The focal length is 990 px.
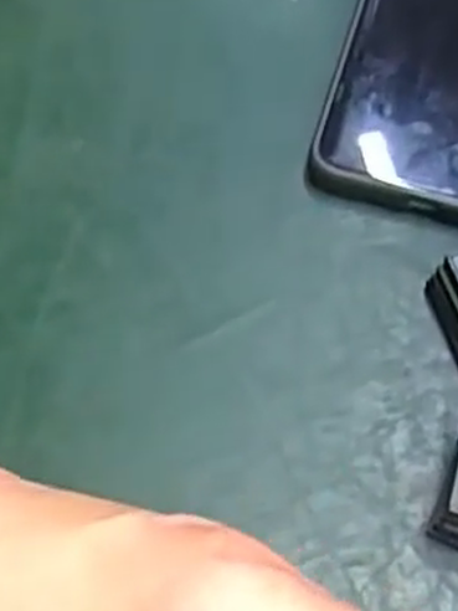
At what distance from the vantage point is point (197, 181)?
31.3 centimetres

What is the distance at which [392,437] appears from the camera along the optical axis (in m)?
0.275

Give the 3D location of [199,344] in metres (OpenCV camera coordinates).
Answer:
(-0.008, 0.011, 0.284)

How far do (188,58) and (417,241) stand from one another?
0.332ft

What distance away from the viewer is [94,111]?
0.326 meters

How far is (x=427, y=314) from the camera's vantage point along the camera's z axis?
29.0cm

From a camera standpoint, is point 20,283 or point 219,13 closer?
point 20,283

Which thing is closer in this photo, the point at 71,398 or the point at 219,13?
the point at 71,398

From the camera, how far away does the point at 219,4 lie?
340 millimetres

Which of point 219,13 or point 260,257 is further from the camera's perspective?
point 219,13

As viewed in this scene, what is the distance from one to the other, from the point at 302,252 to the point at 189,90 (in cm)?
7.0

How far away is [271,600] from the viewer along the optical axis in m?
0.194

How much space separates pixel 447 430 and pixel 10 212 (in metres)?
0.146

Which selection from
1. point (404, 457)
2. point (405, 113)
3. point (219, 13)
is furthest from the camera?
point (219, 13)

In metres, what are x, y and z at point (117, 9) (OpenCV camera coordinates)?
(-0.039, -0.104, 0.343)

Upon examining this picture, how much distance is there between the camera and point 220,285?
0.294m

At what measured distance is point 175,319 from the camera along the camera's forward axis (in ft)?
0.947

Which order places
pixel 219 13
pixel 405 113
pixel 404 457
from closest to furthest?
1. pixel 404 457
2. pixel 405 113
3. pixel 219 13

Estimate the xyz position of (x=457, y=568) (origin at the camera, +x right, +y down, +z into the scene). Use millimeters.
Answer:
(60, 68, 260)

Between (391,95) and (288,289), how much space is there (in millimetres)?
73

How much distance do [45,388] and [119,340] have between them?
0.080 feet

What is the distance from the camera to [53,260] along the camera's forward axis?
298 mm
